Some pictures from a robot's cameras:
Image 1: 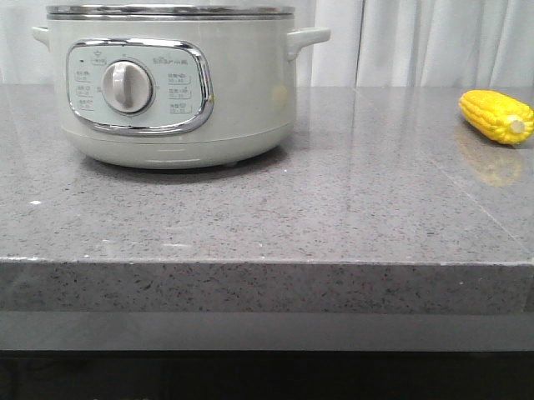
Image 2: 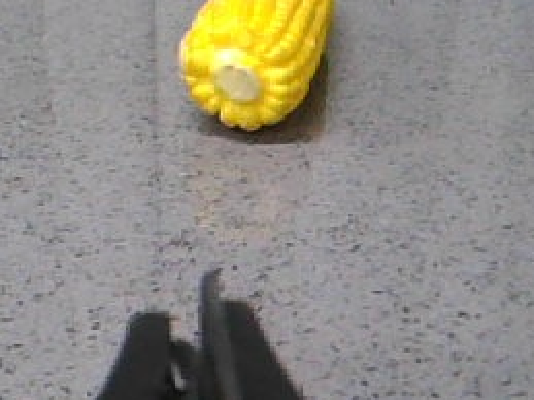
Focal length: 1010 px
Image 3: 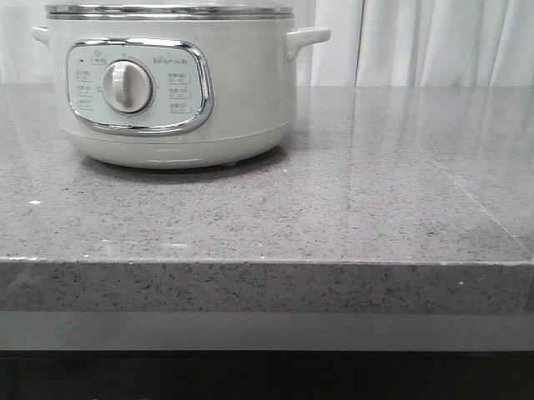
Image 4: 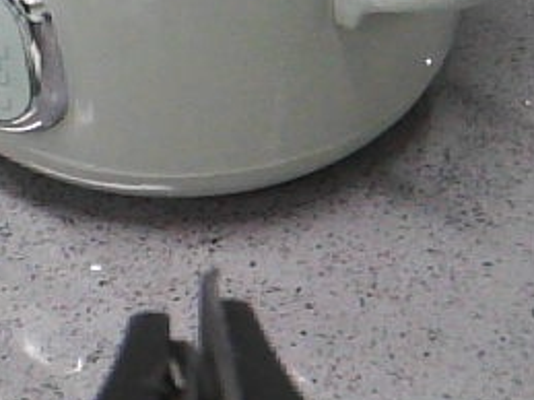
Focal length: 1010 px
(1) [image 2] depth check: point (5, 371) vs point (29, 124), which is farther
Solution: Point (29, 124)
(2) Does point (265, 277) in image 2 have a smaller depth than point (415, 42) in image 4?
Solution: Yep
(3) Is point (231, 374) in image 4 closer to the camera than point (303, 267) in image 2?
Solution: Yep
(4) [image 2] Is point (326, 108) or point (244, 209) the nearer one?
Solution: Point (244, 209)
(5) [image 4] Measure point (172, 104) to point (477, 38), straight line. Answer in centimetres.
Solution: 20.1 cm
